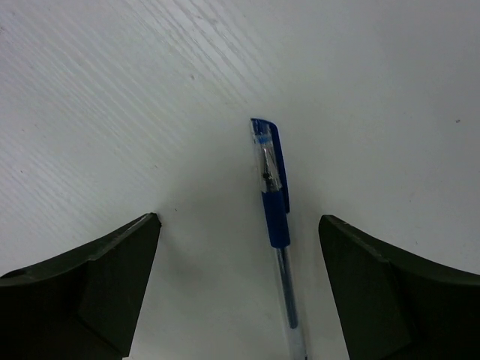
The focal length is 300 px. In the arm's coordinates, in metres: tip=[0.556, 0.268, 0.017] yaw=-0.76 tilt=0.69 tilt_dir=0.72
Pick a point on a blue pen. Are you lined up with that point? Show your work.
Blue pen: pixel (268, 155)
Where the gripper would land if lowered vertically: (236, 217)
Gap right in the image ~ 0.016 m
Gap up in the image ~ 0.031 m
Image right, in the arm's axes = (cos(yaw), sin(yaw)) = (cos(-0.76), sin(-0.76)) = (0.725, -0.689)
Image up, in the arm's axes = (-sin(yaw), cos(yaw)) = (0.689, 0.725)
Move = gap right * image right + gap up * image up = 0.016 * (0.725, -0.689) + 0.031 * (0.689, 0.725) = (0.033, 0.011) m
Goal = tip + move = (0.556, 0.268) + (0.033, 0.011) = (0.589, 0.279) m
Length of the move = sqrt(0.033**2 + 0.011**2) = 0.035 m
Lined up (within 0.02 m)? 0.035 >= 0.02, so no
